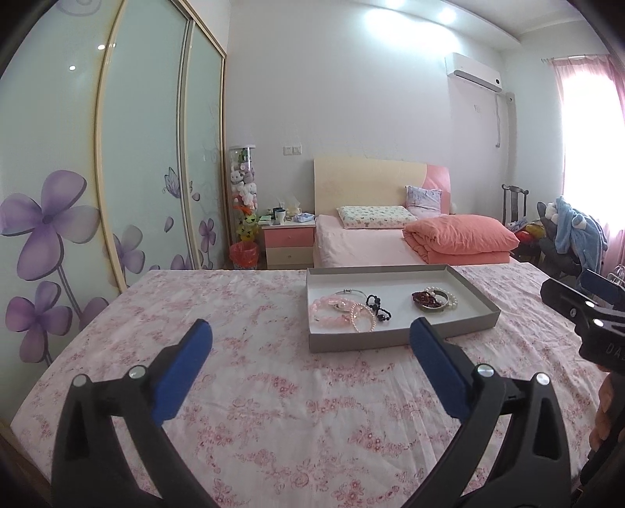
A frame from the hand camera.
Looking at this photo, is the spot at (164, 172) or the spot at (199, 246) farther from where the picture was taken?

The spot at (199, 246), it's more distant.

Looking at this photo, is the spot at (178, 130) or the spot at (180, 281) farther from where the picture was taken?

The spot at (178, 130), it's more distant.

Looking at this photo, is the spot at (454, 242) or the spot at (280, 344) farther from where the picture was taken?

The spot at (454, 242), it's more distant.

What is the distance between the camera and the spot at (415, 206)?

Approximately 217.9 cm.

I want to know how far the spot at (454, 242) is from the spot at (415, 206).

It comes to 110.7 cm.

